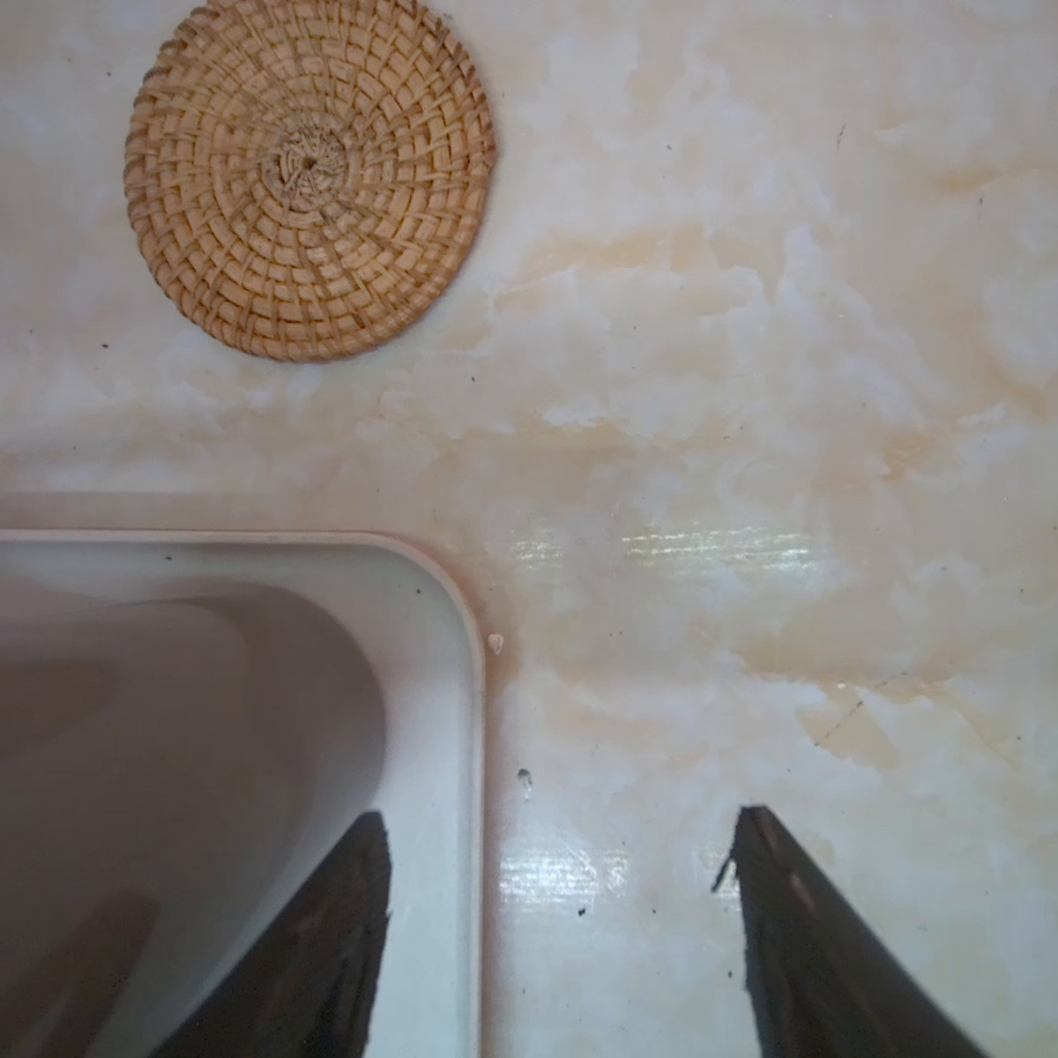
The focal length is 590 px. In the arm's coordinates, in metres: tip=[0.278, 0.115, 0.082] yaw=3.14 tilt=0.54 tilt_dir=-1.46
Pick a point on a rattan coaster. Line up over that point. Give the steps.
Rattan coaster: pixel (309, 152)
Going straight down, the gripper lands at: (571, 714)
Gap right in the image ≈ -0.074 m
Gap up in the image ≈ 0.150 m
Image right, in the arm's axes = (cos(yaw), sin(yaw)) = (cos(3.14), sin(3.14)) = (-1.000, 0.002)
Image up, in the arm's axes = (-sin(yaw), cos(yaw)) = (-0.002, -1.000)
Move = gap right × image right + gap up × image up = -0.074 × (-1.000, 0.002) + 0.150 × (-0.002, -1.000) = (0.074, -0.150) m
Goal = tip + move = (0.278, 0.115) + (0.074, -0.150) = (0.352, -0.035) m
Distance to move = √(0.074² + (-0.150)²) = 0.167 m
Lined up already (within 0.02 m)? 0.167 ≥ 0.02, so no
